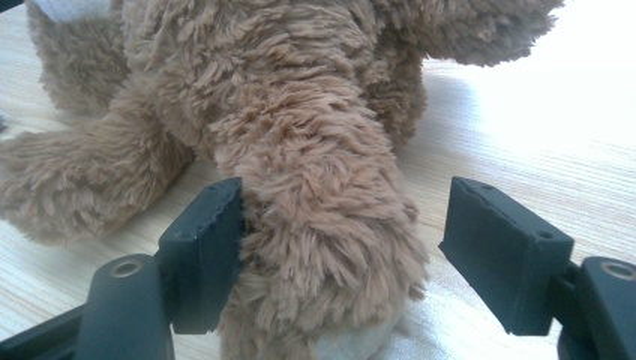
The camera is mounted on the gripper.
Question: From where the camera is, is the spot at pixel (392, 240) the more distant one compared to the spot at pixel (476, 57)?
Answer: no

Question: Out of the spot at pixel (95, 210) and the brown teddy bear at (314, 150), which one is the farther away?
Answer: the spot at pixel (95, 210)

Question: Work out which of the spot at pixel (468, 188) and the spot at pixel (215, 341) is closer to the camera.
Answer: the spot at pixel (468, 188)

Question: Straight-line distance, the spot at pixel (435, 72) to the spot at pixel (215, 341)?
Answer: roughly 219 mm

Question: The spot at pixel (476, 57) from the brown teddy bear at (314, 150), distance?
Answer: roughly 90 mm

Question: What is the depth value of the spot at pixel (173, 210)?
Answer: roughly 175 mm

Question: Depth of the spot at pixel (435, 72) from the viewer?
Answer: roughly 237 mm

